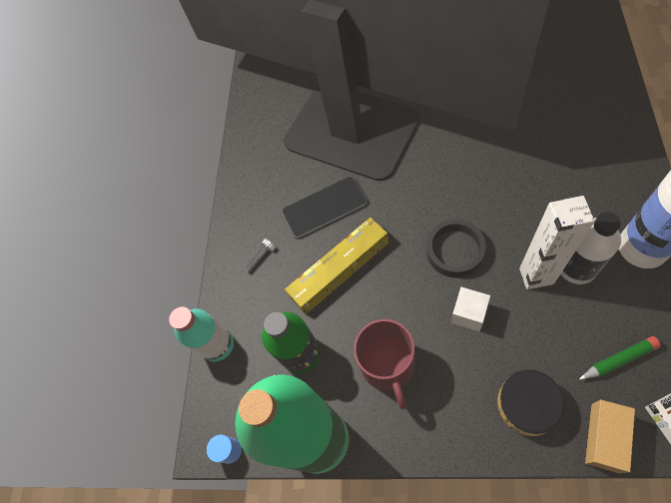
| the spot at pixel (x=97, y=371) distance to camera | 0.84 m. |
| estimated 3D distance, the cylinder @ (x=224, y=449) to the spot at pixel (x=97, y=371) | 0.28 m. |
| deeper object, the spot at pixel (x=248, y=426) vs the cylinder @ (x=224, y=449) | The cylinder @ (x=224, y=449). |
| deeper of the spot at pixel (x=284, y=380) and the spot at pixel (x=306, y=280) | The spot at pixel (x=306, y=280). |
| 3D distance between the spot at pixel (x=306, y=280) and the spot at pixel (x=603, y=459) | 0.47 m. |
